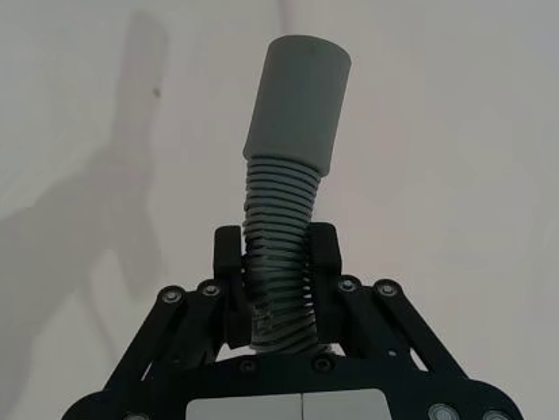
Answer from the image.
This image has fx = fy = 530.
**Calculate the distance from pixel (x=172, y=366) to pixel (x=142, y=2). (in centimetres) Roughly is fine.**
15

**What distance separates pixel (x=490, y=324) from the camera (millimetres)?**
352

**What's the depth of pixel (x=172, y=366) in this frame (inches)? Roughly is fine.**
5

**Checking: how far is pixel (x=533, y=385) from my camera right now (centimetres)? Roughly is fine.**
36

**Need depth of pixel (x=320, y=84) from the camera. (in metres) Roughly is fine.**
0.17

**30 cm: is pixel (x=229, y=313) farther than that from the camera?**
no

